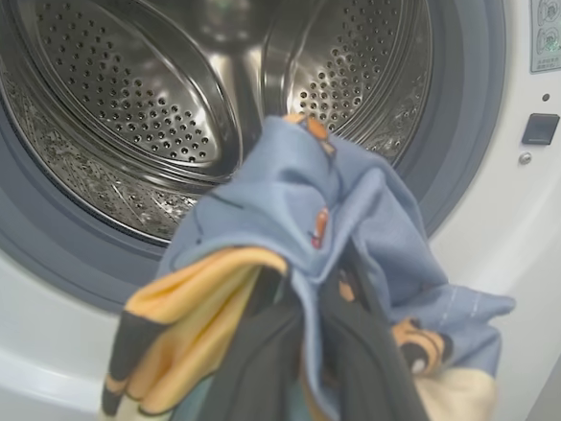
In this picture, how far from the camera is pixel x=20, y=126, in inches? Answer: The camera is 12.1 in from pixel x=20, y=126.
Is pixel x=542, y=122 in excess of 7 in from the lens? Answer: yes
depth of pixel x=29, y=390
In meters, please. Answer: The camera is 0.337 m from pixel x=29, y=390.
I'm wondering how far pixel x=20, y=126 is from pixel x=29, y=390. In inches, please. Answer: My estimate is 6.8 in.
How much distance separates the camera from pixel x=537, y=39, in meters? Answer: 0.239 m, roughly.
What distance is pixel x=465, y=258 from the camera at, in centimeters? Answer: The camera is 32.8 cm from pixel x=465, y=258.
